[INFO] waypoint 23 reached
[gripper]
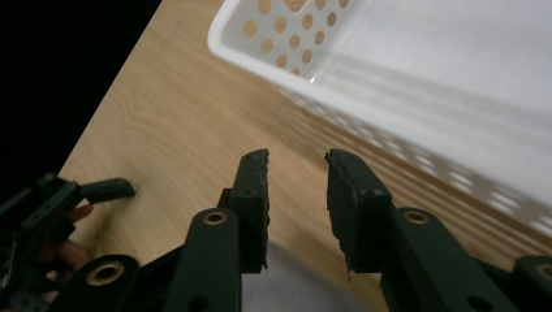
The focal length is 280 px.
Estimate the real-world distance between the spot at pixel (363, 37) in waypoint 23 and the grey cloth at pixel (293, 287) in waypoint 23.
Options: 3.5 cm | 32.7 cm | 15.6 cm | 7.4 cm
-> 15.6 cm
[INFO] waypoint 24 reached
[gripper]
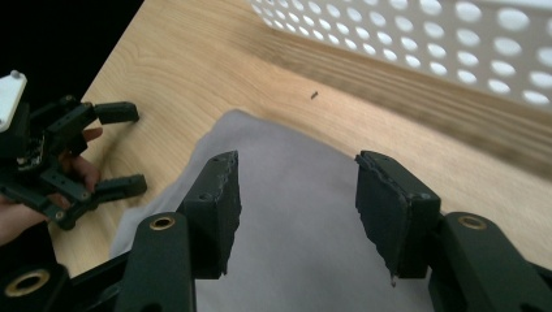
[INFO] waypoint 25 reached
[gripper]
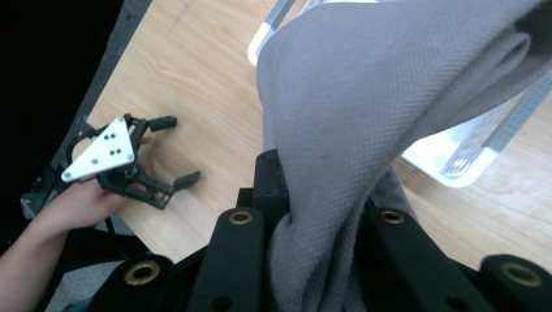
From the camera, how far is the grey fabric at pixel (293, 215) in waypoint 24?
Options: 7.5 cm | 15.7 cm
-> 15.7 cm
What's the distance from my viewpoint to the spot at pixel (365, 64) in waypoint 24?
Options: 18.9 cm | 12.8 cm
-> 18.9 cm
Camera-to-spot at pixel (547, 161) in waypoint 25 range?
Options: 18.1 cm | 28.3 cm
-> 28.3 cm
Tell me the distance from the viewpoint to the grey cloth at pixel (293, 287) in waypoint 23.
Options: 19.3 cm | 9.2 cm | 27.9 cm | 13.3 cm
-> 13.3 cm
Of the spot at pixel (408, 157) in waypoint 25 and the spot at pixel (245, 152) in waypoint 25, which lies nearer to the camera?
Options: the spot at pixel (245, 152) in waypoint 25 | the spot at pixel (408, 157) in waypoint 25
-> the spot at pixel (408, 157) in waypoint 25
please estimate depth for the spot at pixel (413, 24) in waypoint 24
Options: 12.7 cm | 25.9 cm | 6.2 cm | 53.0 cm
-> 12.7 cm
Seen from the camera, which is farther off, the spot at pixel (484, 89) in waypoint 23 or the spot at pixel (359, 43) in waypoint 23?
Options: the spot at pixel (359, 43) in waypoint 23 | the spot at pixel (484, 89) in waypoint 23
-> the spot at pixel (359, 43) in waypoint 23
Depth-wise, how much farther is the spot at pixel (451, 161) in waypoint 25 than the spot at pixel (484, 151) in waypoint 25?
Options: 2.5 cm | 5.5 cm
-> 5.5 cm
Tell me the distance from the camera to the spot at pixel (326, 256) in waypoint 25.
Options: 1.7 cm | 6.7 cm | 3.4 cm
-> 6.7 cm
